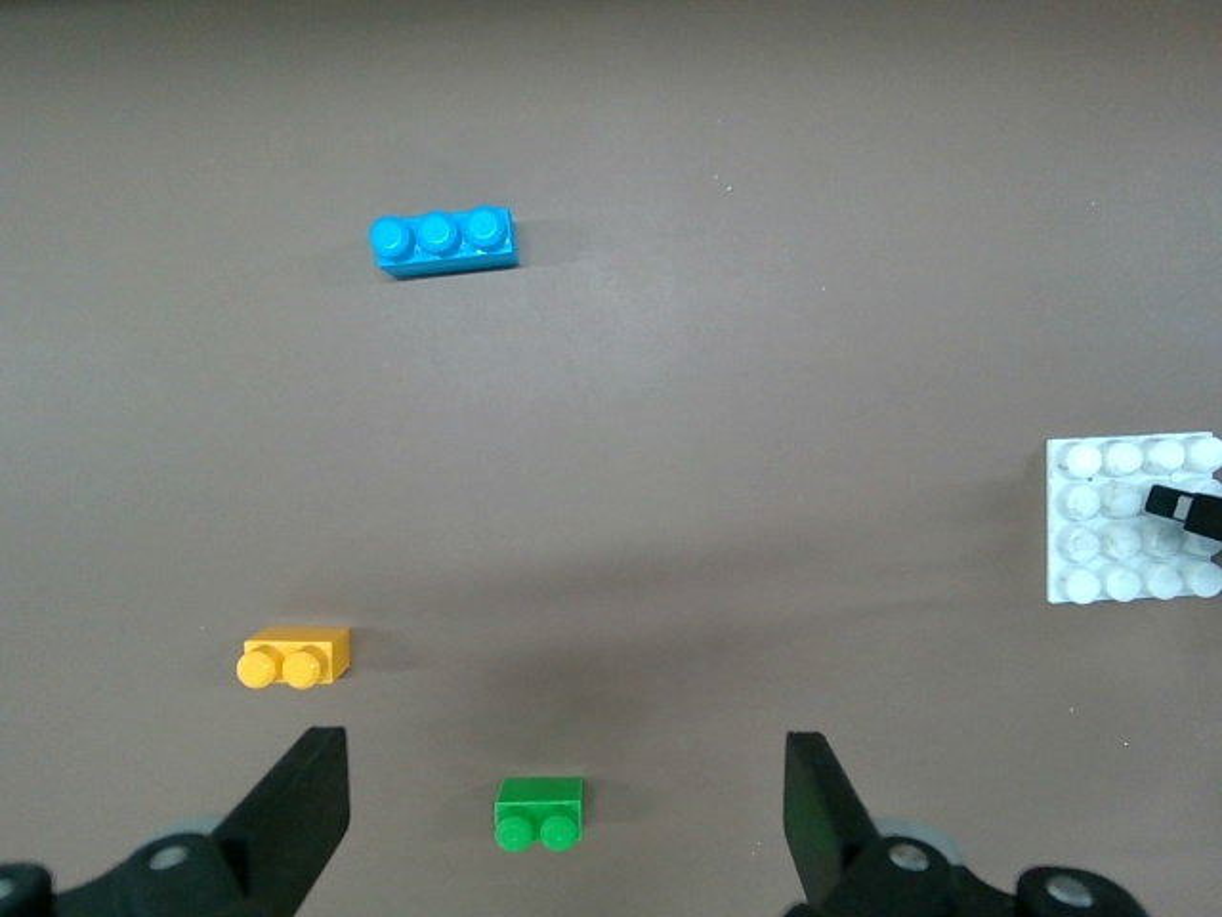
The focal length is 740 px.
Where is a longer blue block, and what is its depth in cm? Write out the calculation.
Position in the image: (461, 239)
Edges: (372, 249), (515, 235)
Apparent size = √((515 − 372)² + (249 − 235)²) = 144 px
Actual size ≈ 9.5 cm
Depth = focal length × actual size ÷ apparent size = 740 × 9.5 ÷ 144 = 48.8 cm
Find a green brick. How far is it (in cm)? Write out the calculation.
Position in the image: (537, 807)
Edges: (495, 814), (581, 814)
Apparent size = 581 − 495 = 86 px
Actual size ≈ 6.2 cm
Depth = focal length × actual size ÷ apparent size = 740 × 6.2 ÷ 86 = 53.3 cm
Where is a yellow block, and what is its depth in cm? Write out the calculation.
Position in the image: (302, 658)
Edges: (241, 658), (348, 658)
Apparent size = 348 − 241 = 107 px
Actual size ≈ 7.2 cm
Depth = focal length × actual size ÷ apparent size = 740 × 7.2 ÷ 107 = 49.8 cm
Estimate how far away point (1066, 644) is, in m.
0.578
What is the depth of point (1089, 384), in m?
0.563
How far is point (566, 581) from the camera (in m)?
0.561
